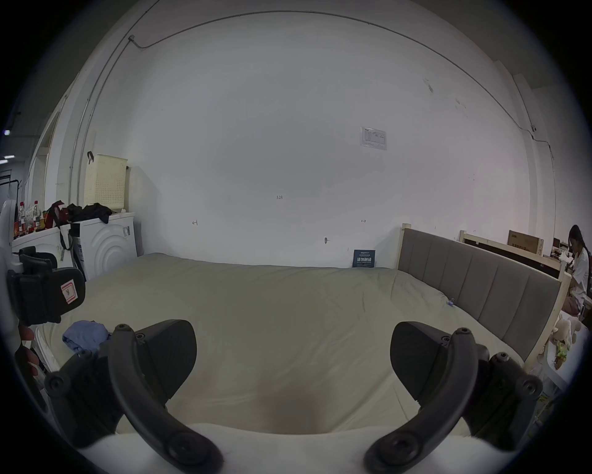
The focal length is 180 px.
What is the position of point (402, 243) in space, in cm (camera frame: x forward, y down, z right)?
(114.5, 4.4, 78.3)

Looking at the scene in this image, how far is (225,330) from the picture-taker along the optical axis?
1.621 feet

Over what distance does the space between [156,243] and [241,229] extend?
0.82 m

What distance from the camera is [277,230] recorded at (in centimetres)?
120.2

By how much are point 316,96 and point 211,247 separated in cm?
139.0

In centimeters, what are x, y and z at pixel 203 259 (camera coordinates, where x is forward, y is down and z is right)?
(122.3, 16.6, -71.0)

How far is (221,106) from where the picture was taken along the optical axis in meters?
1.02

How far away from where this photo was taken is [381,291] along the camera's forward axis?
802 millimetres

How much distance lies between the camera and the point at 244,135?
3.539 ft

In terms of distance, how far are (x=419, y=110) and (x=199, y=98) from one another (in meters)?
1.89

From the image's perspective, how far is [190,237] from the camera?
1194 millimetres

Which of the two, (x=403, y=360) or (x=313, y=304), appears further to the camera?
(x=313, y=304)

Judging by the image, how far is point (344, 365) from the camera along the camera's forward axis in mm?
389

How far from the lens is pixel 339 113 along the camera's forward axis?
3.478ft

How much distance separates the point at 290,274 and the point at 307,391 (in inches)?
28.75

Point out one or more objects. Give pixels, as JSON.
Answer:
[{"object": "grey padded headboard", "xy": [480, 288]}, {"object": "short-sleeved shirt", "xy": [85, 335]}]

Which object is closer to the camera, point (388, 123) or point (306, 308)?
point (306, 308)

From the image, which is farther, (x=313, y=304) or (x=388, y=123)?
(x=388, y=123)
